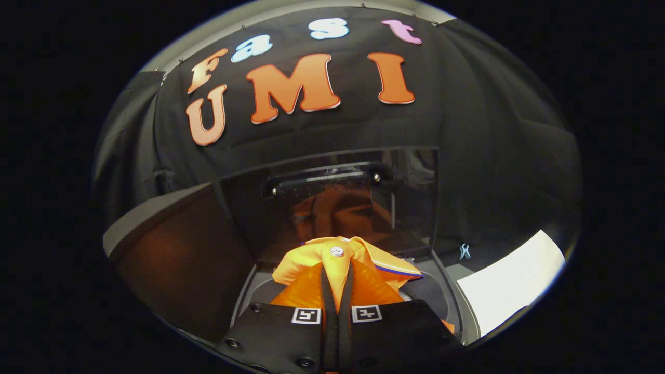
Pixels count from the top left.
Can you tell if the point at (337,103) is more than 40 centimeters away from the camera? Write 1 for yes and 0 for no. 1
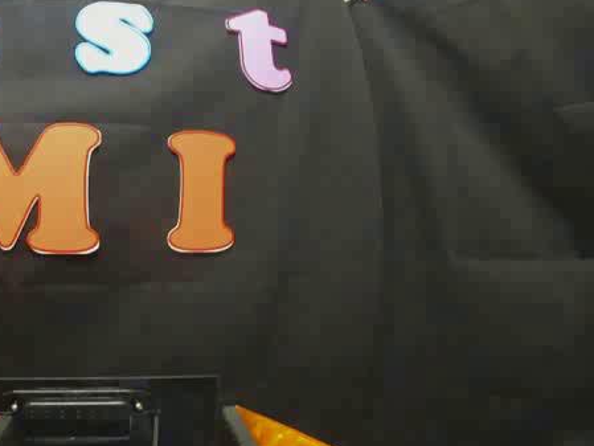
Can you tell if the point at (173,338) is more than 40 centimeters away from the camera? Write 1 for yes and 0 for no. 1
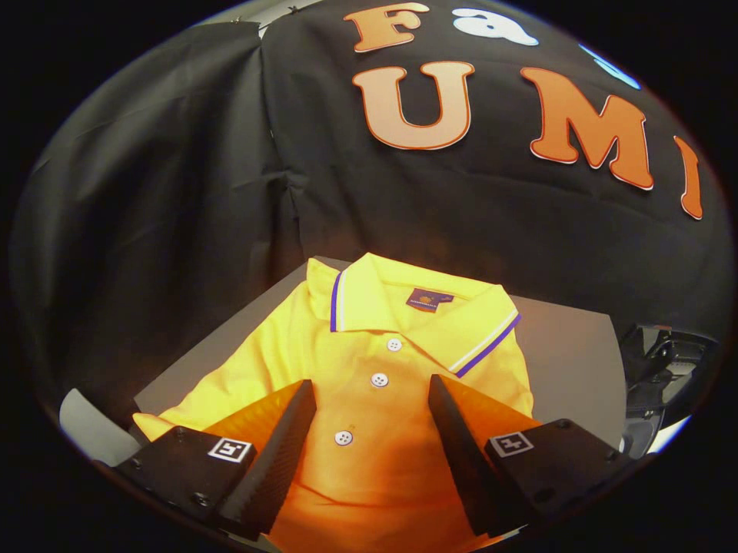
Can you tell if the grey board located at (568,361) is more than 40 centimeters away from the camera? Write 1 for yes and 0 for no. 0
